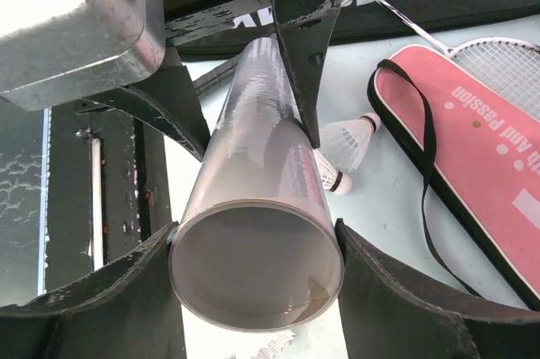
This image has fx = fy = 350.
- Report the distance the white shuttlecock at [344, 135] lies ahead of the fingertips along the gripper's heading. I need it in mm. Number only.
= 227
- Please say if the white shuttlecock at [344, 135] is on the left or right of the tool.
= right
